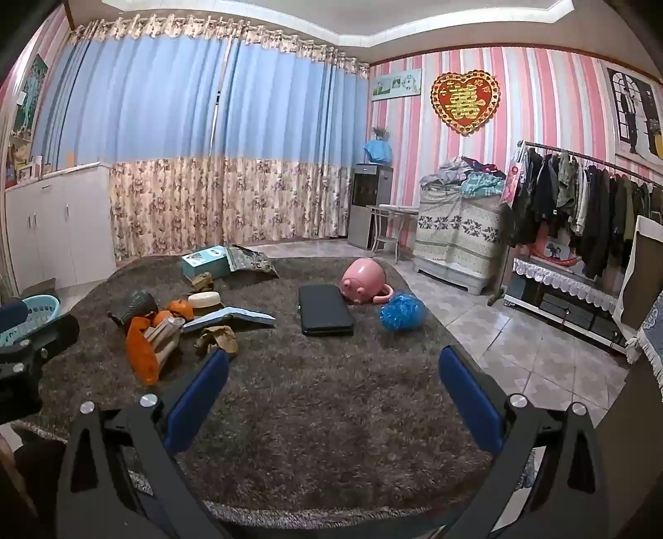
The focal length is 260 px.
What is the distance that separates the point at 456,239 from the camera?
1950 mm

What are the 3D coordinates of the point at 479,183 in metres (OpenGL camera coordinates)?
(1.177, 0.718, -1.705)

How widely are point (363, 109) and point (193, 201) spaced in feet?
7.945

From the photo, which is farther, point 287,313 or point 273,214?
point 273,214

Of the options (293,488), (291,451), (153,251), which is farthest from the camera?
(153,251)

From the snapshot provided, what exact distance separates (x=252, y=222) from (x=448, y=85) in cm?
269.7

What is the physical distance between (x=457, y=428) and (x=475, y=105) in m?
2.846

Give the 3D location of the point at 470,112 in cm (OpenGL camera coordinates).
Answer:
(142.5, 164.2, -195.7)

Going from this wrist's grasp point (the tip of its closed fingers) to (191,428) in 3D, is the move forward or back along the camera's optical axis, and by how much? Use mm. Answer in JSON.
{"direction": "back", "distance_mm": 64}

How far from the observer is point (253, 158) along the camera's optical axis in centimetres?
236.4

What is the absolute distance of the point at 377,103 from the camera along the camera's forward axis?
2832 millimetres

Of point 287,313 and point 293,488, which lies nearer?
point 293,488

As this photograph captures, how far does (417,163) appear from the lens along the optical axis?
2.618 meters

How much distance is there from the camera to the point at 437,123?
2.288m

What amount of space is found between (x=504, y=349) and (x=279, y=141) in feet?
8.994

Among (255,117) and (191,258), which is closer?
(191,258)

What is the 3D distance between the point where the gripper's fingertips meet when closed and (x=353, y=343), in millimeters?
244

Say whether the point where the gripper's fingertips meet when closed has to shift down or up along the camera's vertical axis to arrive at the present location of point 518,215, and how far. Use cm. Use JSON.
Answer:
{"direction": "up", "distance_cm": 45.2}

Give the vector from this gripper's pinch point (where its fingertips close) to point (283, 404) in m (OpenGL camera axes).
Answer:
(-0.052, -0.101, -0.111)

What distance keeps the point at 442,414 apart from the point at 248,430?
20.6 centimetres

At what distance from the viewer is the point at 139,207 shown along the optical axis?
181.8 cm

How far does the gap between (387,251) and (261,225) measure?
4.824 ft

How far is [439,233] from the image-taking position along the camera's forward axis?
206.1cm

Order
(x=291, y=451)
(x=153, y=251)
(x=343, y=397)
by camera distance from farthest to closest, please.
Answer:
(x=153, y=251)
(x=343, y=397)
(x=291, y=451)

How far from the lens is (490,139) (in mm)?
1886

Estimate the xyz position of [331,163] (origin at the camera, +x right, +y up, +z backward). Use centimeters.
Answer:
(-0.4, 131.7, -288.5)

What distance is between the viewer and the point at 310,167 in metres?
2.778
